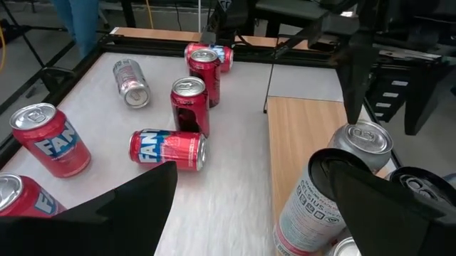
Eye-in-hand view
Input: Printing this photo line by line beginning at the top, would the red can at 26,200 start printing earlier than the silver can at 133,88?
Output: no
Input: After rotating the image 360 degrees, does the silver can at 133,88 appear to the left of the red can at 26,200?
Output: no
Input: If the red can at 26,200 rolls and bumps the silver can at 133,88, does the silver can at 133,88 get pushed right or left as the camera sees it?
Output: right
